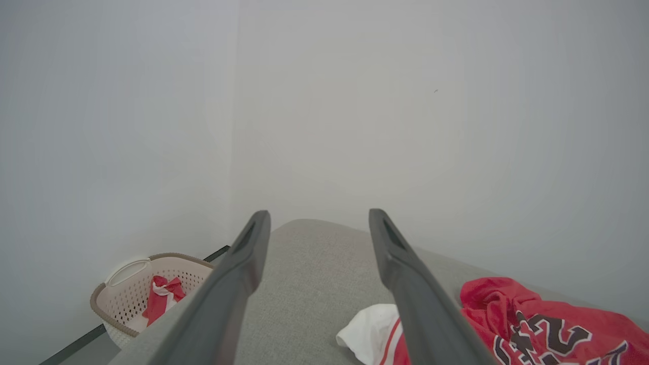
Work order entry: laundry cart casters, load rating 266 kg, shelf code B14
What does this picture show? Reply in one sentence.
A two-fingered gripper reaches over a grey surface with red and white fabric on the right, a light perforated basket holding red and white cloth on the left, and plain pale walls behind.
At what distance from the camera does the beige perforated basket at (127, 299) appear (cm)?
60.4 cm
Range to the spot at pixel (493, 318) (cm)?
29.5 cm
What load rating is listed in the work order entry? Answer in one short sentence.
The listed load rating is 266 kg.
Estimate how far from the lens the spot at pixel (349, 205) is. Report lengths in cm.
70.7 cm
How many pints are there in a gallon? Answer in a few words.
Eight pints
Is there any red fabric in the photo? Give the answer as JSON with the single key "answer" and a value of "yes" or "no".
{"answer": "yes"}
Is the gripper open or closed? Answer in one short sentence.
The gripper is open.
